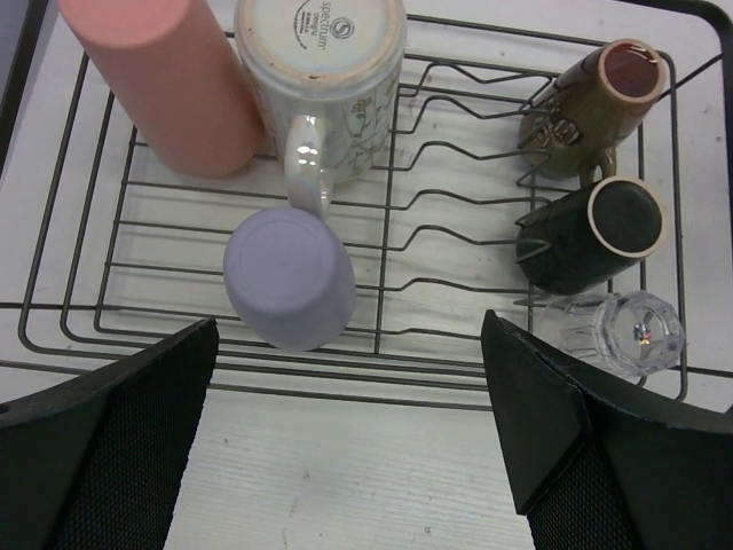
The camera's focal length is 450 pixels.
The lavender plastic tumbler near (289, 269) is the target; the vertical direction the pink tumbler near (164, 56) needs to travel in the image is down.
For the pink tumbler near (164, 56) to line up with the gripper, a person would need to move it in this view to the right.
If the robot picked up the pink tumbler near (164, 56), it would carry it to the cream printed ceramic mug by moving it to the right in the frame.
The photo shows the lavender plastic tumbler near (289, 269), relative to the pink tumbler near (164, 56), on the right.
